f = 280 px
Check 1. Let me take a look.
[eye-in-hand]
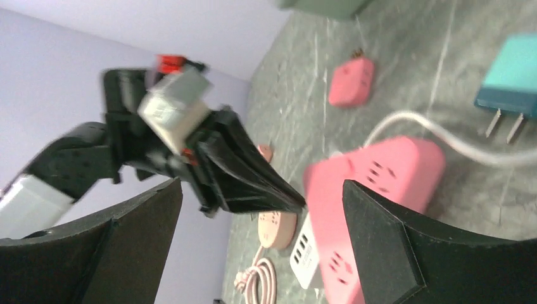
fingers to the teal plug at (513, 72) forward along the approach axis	2.1 inches.
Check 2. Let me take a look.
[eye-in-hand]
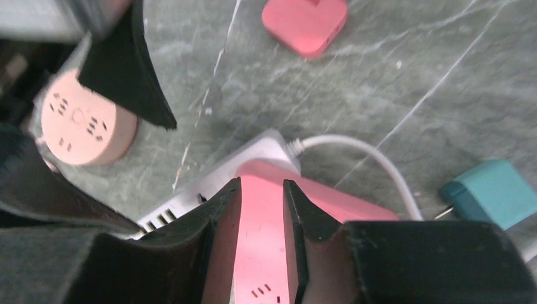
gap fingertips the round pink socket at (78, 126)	9.4 inches.
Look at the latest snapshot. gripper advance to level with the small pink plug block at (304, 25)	6.0 inches.
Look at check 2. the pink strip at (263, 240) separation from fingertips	2.8 inches.
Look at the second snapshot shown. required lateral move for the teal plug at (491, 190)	Right.
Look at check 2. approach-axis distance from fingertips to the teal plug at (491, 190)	0.7 inches.
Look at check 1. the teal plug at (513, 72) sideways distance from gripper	5.6 inches right.
